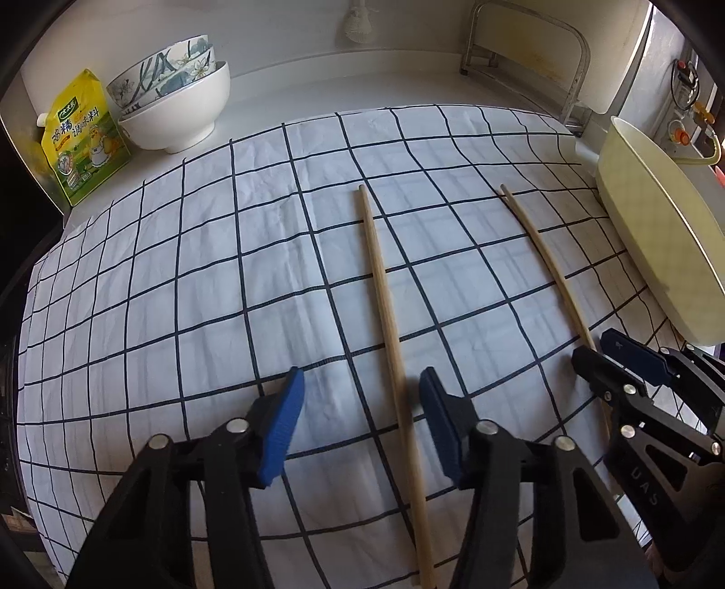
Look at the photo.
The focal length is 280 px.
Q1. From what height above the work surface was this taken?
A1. 12.8 centimeters.

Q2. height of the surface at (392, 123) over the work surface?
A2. 1.6 centimeters.

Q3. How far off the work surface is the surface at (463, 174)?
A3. 0.0 centimeters.

